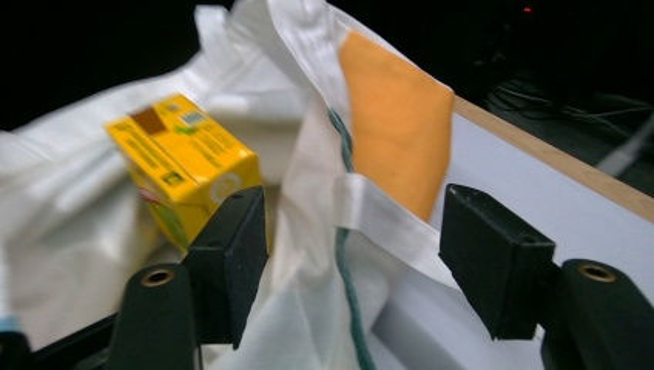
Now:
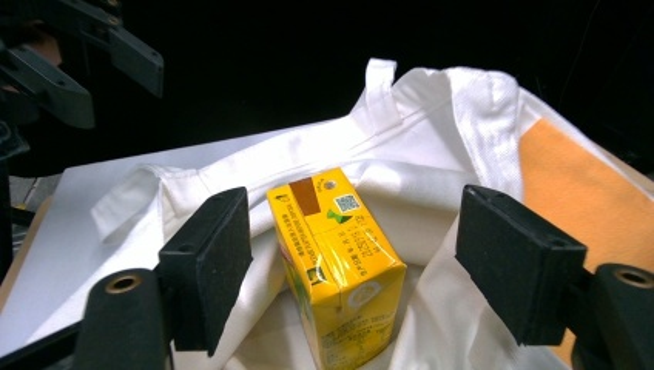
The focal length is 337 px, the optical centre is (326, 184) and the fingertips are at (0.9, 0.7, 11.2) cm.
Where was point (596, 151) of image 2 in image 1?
[395, 51]
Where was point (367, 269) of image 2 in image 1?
[222, 163]
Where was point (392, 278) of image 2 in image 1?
[249, 169]
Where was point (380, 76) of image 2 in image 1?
[211, 21]
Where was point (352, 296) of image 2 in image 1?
[214, 192]
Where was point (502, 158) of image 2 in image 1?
[323, 59]
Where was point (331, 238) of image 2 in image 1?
[182, 147]
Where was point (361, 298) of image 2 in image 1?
[224, 193]
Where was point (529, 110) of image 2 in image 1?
[341, 23]
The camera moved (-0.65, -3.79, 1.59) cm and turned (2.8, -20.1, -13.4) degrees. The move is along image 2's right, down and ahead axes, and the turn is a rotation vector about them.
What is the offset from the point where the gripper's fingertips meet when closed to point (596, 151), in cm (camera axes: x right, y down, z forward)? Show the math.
In image 1: (395, 51)
Lens distortion: small
Without the rotation = (395, 51) rotated by (-2.8, 20.1, 13.4) degrees = (564, 87)
Parallax in y = 87 - 151 = -64 px
Pixels from centre = 87 - 184 = -97 px
Depth = (focal length * move down - pixels from centre * move ahead) / parallax = (337 * (-3.79) - (-97) * 1.59) / (-64) = (-1277.23 - (-154.23)) / (-64) = -1123 / (-64) = 17.5 cm
Right of the camera: about 14.2 cm
Down from the camera: about -1.8 cm
From the fingertips = (right, down, depth) - fingertips = (14.2, -1.8, 17.5) - (0.9, 0.7, 11.2) = (13.3, -2.5, 6.3) cm
Between the fingers? no
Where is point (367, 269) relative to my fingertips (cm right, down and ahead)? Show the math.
In image 1: (222, 163)
Lens distortion: small
Without the rotation = (222, 163) rotated by (-2.8, 20.1, 13.4) degrees = (348, 171)
Parallax in y = 171 - 269 = -98 px
Pixels from centre = 171 - 184 = -13 px
Depth = (focal length * move down - pixels from centre * move ahead) / parallax = (337 * (-3.79) - (-13) * 1.59) / (-98) = (-1277.23 - (-20.67)) / (-98) = -1256.56 / (-98) = 12.8 cm
Right of the camera = (x - centre x) * depth / focal length = (367 - 326) * 12.8 / 337 = 1.6 cm
Down from the camera = (y - centre y) * depth / focal length = (269 - 184) * 12.8 / 337 = 3.2 cm
From the fingertips = (right, down, depth) - fingertips = (1.6, 3.2, 12.8) - (0.9, 0.7, 11.2) = (0.7, 2.5, 1.6) cm
Between the fingers? no
